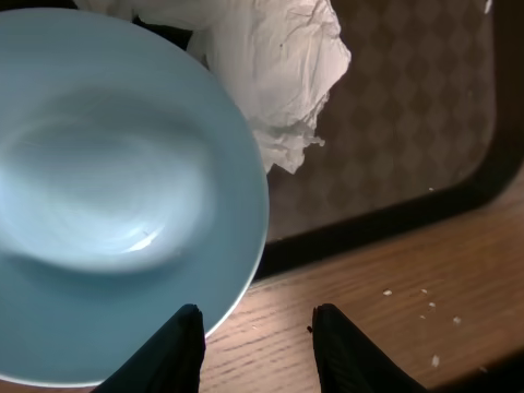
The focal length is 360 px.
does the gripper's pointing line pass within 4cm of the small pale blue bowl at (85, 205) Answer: No.
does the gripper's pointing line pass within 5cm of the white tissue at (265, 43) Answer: No.
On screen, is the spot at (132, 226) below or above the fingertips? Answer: Above.
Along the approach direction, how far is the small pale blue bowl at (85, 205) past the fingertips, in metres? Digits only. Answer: 0.060
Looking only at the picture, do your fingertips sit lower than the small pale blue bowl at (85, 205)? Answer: Yes.
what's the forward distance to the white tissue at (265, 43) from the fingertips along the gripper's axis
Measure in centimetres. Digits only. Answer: 7.1
